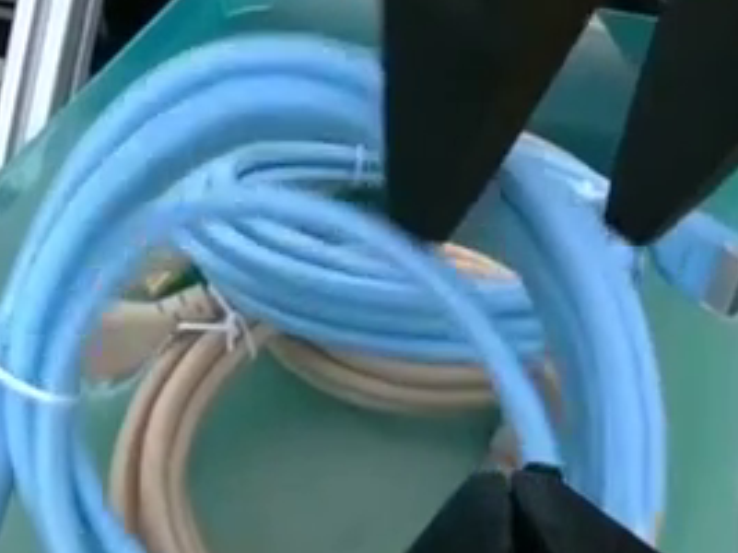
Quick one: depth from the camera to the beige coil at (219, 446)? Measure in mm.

Around 241 mm.

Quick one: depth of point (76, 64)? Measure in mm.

Around 319 mm.

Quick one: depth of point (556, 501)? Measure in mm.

Around 91 mm.

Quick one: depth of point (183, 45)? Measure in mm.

Around 298 mm.

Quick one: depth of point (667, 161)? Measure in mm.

Around 169 mm.

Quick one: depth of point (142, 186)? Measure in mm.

Around 160 mm.

